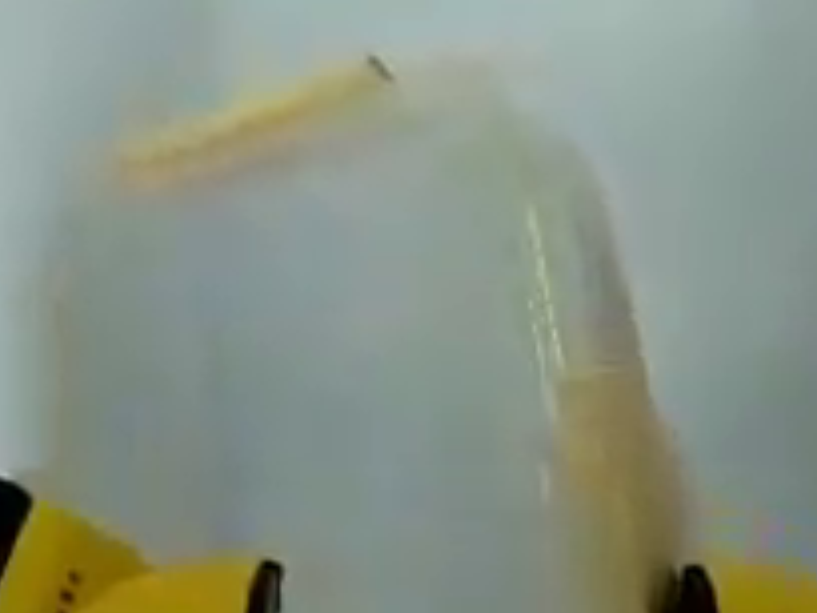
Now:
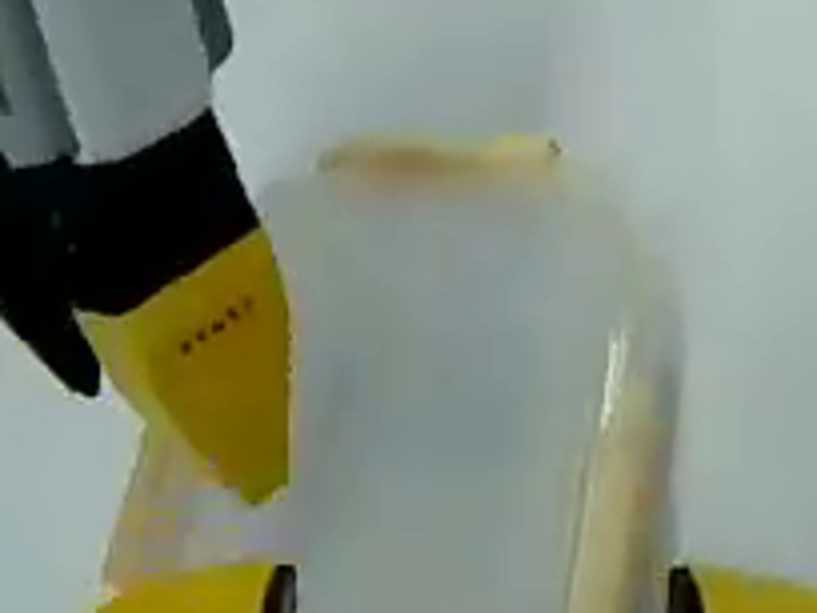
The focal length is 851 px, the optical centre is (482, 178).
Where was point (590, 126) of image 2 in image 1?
[426, 17]
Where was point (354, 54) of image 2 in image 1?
[138, 15]
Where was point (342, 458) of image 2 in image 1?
[273, 495]
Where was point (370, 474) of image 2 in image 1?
[309, 505]
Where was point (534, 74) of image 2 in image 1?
out of view
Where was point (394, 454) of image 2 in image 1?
[327, 475]
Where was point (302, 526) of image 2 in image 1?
hidden
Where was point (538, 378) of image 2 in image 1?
[458, 340]
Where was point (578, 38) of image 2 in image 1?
out of view
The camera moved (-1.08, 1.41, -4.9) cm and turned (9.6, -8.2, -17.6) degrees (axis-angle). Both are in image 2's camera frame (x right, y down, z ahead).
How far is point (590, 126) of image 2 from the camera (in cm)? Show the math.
Match in image 1: (426, 17)
Lens distortion: small
With the camera's turn undone = (426, 17) rotated by (-9.6, 8.2, 17.6) degrees = (575, 168)
Shift in y = 168 - 126 = 42 px
Pixels from centre = 168 - 178 = -10 px
Depth = (focal length * move down - pixels from centre * move ahead) / shift = (851 * 1.41 - (-10) * (-4.9)) / 42 = (1199.91 - 49) / 42 = 1150.91 / 42 = 27.4 cm
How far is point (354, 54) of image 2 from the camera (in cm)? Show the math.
Match in image 1: (138, 15)
Lens distortion: too large to triangulate
Depth by eye: about 34.0 cm
